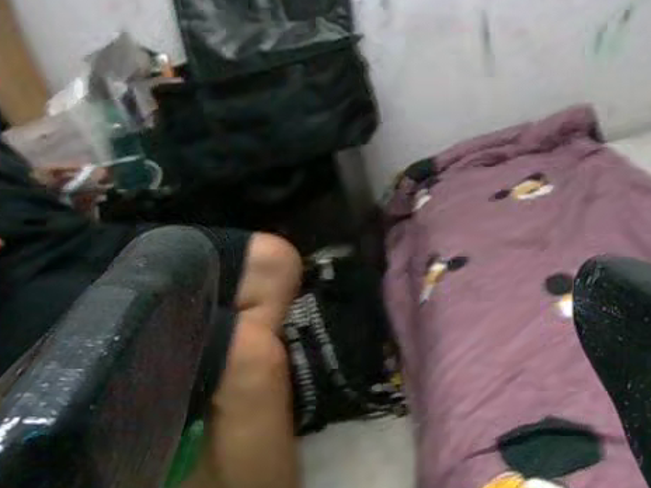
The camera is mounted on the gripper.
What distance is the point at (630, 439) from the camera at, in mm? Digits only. 85
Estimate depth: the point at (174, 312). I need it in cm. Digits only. 8.0
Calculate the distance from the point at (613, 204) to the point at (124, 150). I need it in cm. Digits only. 98.0
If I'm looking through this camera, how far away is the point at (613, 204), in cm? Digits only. 93.2
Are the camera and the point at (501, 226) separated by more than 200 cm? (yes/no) no
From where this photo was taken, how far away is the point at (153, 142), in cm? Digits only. 122.0
